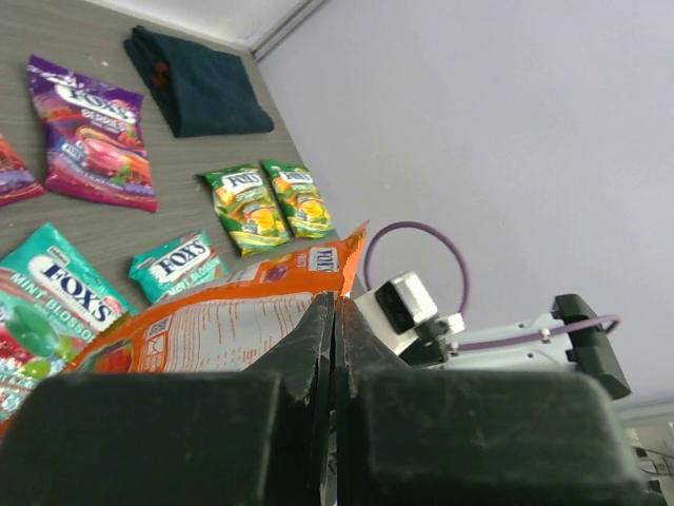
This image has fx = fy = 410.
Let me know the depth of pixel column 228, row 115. The depth is 0.715 m.
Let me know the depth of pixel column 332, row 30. The depth is 0.876 m.
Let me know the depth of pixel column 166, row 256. The depth is 0.505 m.
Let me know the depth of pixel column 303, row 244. The depth is 0.793 m.
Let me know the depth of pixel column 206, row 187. The depth is 0.644 m.
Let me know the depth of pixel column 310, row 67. The depth is 0.917 m.
